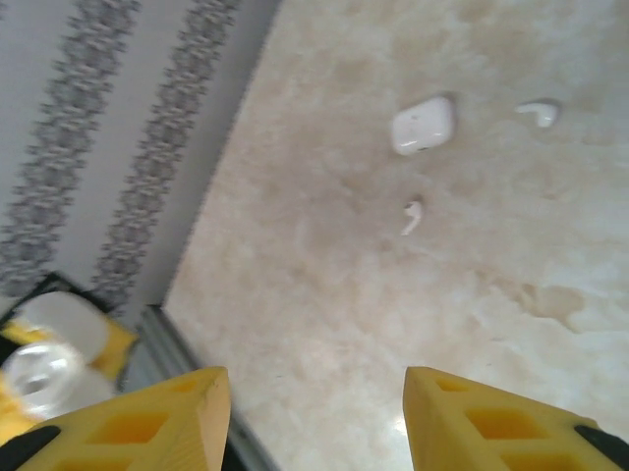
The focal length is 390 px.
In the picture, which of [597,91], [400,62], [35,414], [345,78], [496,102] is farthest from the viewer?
[345,78]

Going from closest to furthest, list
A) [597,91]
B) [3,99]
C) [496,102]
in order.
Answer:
[597,91]
[496,102]
[3,99]

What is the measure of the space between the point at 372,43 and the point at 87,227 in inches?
19.69

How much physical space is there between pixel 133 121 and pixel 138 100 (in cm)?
3.2

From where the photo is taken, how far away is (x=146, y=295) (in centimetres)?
70.7

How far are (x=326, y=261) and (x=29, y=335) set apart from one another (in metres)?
0.285

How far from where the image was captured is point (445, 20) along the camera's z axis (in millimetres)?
377

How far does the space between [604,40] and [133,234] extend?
2.149 feet

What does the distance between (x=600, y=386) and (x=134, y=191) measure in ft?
2.098

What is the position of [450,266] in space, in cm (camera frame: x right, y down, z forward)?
(11.4, 2.2, 32.4)

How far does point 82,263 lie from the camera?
0.620 metres

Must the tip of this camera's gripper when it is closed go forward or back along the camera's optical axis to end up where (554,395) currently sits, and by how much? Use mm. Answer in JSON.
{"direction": "forward", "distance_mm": 162}

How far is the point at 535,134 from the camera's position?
0.976ft

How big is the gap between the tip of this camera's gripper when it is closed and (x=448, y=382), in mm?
31

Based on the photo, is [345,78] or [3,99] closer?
[345,78]

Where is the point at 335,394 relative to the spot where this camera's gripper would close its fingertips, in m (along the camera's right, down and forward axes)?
(0.020, 0.117, 0.284)

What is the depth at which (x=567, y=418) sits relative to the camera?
6.5 centimetres

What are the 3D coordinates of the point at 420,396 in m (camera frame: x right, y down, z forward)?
(0.022, 0.032, 0.079)

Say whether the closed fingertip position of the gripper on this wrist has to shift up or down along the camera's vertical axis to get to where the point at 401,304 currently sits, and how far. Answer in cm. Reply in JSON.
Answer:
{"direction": "down", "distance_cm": 2.3}

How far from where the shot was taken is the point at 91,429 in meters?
0.064

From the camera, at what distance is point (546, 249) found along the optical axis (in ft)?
0.905

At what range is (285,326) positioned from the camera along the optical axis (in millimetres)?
446

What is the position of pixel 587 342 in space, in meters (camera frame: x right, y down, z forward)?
(0.177, 0.067, 0.249)

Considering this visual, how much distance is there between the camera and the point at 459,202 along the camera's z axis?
12.98 inches

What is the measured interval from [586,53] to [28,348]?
387mm

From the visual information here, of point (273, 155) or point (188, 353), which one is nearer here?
point (273, 155)

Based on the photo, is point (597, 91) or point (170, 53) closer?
point (597, 91)
